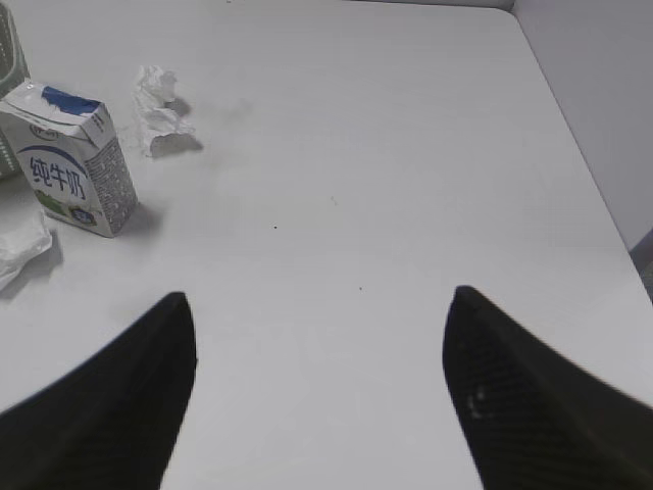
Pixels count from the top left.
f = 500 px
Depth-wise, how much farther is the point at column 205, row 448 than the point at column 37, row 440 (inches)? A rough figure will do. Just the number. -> 10
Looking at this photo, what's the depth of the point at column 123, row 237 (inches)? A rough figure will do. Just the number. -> 16
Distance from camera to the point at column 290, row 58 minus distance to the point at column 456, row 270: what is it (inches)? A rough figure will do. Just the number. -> 7
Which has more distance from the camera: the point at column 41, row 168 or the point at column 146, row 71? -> point at column 146, row 71
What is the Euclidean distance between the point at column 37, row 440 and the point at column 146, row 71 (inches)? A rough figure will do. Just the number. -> 19
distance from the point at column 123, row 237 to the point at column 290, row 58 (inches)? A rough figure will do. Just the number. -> 11
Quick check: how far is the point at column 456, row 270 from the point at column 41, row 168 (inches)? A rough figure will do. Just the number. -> 13
